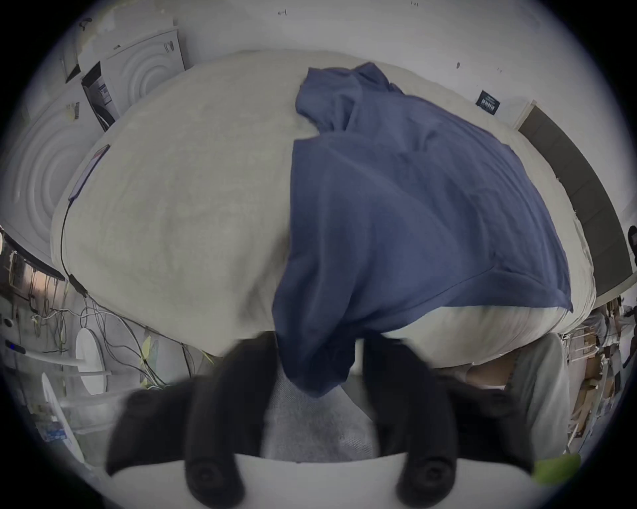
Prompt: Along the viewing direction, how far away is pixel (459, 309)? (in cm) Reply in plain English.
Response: In camera coordinates, pixel (459, 309) has a depth of 14.7cm.

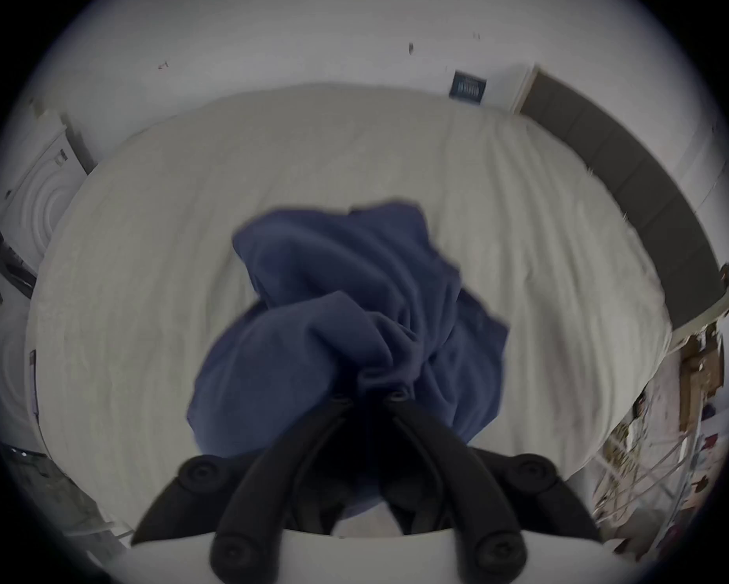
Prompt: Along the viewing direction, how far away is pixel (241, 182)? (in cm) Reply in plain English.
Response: In camera coordinates, pixel (241, 182) has a depth of 26.1cm.

